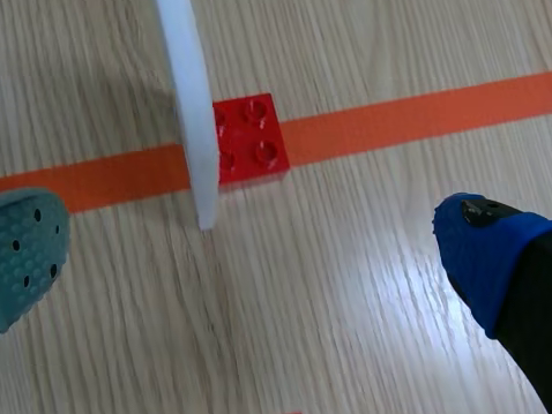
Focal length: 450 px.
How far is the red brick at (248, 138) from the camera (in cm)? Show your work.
True size ~ 3.1 cm
Endpoints: (241, 98), (255, 177)
Size in pixels = sqrt((255 - 241)**2 + (177 - 98)**2) = 80 px
Depth = focal length * true size / size in pixels = 450 * 3.1 / 80 = 17.4 cm
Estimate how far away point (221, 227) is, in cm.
18.4
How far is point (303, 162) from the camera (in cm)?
19.2
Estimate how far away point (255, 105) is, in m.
0.17
